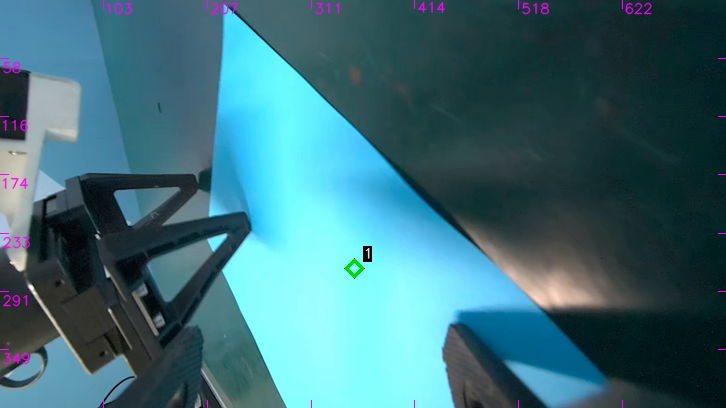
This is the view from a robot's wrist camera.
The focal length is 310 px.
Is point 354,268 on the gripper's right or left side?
right
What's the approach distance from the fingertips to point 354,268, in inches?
approximately 1.3 inches
